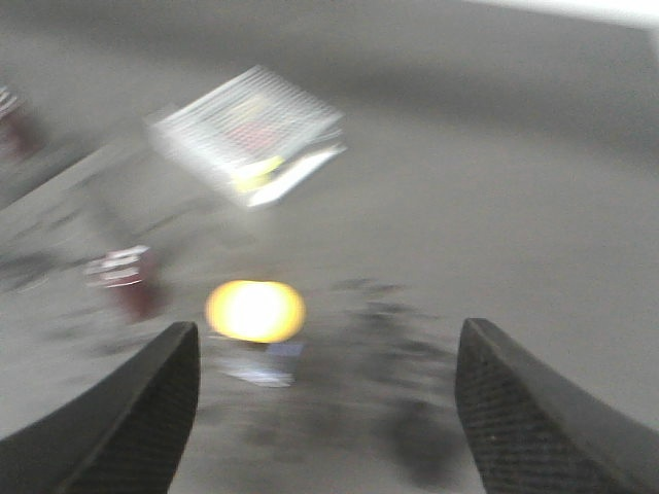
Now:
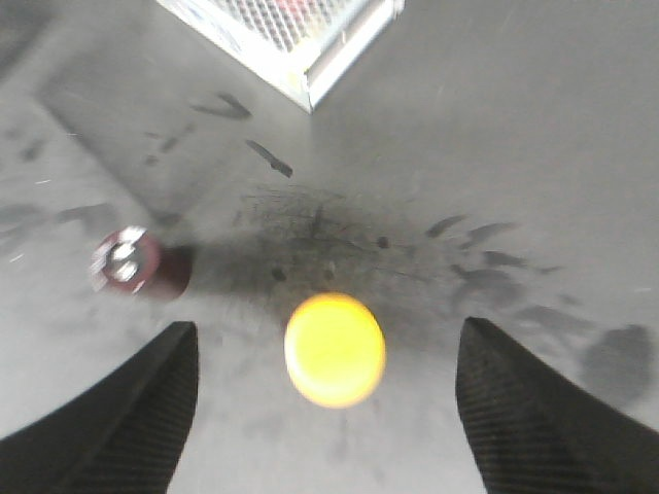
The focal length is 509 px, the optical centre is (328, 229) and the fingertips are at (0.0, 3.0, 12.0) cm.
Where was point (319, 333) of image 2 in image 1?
[252, 304]
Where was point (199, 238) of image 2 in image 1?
[165, 283]
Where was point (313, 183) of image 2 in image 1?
[259, 254]
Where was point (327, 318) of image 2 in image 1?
[261, 295]
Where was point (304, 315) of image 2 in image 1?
[242, 293]
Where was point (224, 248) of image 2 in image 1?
[184, 291]
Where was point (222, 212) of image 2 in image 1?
[186, 268]
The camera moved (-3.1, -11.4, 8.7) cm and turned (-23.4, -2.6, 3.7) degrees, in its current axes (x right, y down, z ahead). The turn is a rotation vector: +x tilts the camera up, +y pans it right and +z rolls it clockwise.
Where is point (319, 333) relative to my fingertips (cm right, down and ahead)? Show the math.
Same point in image 1: (252, 304)
Lens distortion: small
Corrected for the turn = (252, 304) rotated by (23.4, 2.6, -3.7) degrees = (273, 97)
Shift in y = 97 - 333 = -236 px
Pixels from centre = 97 - 229 = -132 px
Depth = (focal length · move down - pixels from centre · move ahead) / shift = (509 · (-11.4) - (-132) · 8.7) / (-236) = (-5802.6 - (-1148.4)) / (-236) = -4654.2 / (-236) = 19.7 cm
Right of the camera = (x - centre x) · depth / focal length = (319 - 328) · 19.7 / 509 = -0.3 cm
Down from the camera = (y - centre y) · depth / focal length = (333 - 229) · 19.7 / 509 = 4.0 cm
From the fingertips = (right, down, depth) - fingertips = (-0.3, 4.0, 19.7) - (0.0, 3.0, 12.0) = (-0.3, 1.0, 7.7) cm
Between the fingers? no
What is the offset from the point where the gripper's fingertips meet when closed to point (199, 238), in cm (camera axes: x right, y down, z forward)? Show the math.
Same point in image 1: (165, 283)
Lens distortion: small
Corrected for the turn = (165, 283) rotated by (23.4, 2.6, -3.7) degrees = (182, 81)
Shift in y = 81 - 238 = -157 px
Pixels from centre = 81 - 229 = -148 px
Depth = (focal length · move down - pixels from centre · move ahead) / shift = (509 · (-11.4) - (-148) · 8.7) / (-157) = (-5802.6 - (-1287.6)) / (-157) = -4515 / (-157) = 28.8 cm
Right of the camera = (x - centre x) · depth / focal length = (199 - 328) · 28.8 / 509 = -7.3 cm
Down from the camera = (y - centre y) · depth / focal length = (238 - 229) · 28.8 / 509 = 0.5 cm
From the fingertips = (right, down, depth) - fingertips = (-7.3, 0.5, 28.8) - (0.0, 3.0, 12.0) = (-7.3, -2.5, 16.8) cm
Between the fingers? no
